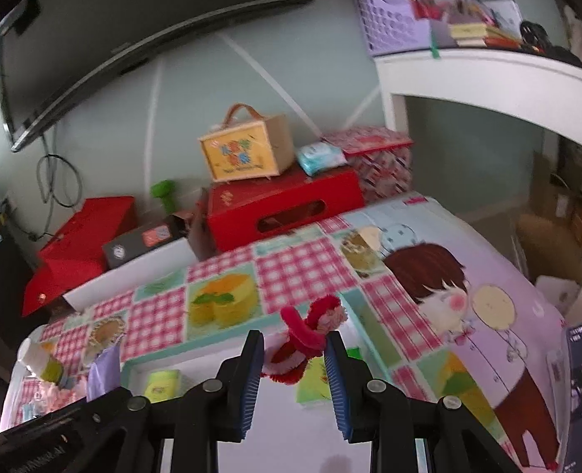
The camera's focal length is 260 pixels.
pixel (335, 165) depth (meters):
0.55
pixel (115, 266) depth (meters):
0.45
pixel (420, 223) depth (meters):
0.37
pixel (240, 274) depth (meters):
0.39
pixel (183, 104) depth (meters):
0.61
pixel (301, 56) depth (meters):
0.60
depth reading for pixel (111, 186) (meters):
0.65
